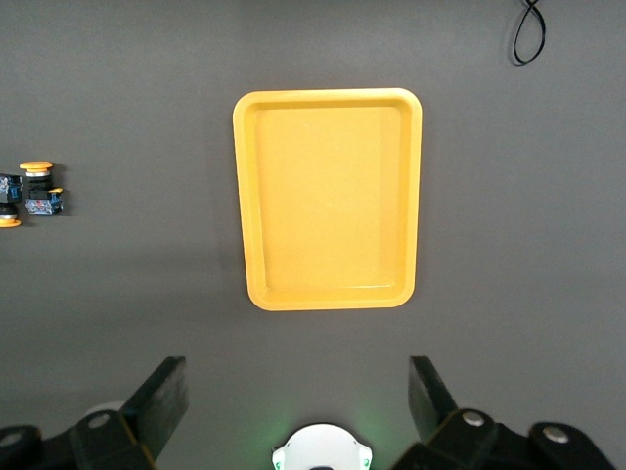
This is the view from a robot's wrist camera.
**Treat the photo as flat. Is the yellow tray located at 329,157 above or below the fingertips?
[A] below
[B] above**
B

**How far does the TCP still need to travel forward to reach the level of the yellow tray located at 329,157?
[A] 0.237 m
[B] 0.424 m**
B

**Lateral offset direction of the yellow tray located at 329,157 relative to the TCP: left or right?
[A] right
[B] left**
A

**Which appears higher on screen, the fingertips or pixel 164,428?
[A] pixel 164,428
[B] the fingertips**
B

